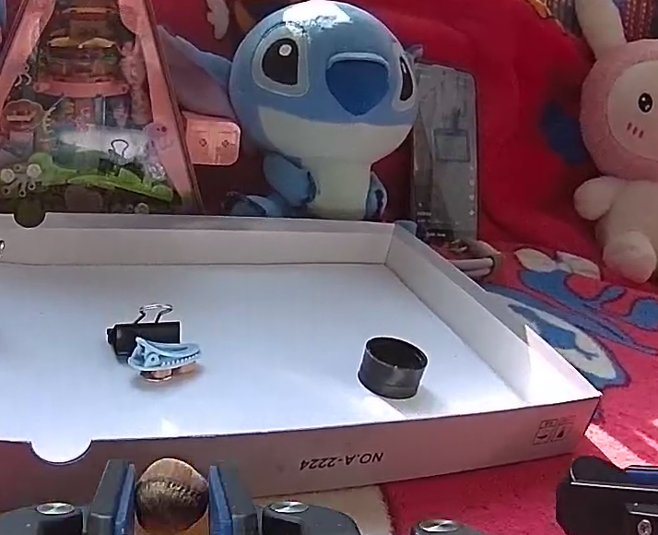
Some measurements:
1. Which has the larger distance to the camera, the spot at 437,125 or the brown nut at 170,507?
spot at 437,125
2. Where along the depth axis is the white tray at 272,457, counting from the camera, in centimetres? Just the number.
25.0
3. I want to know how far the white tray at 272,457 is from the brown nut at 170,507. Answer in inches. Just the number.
4.7
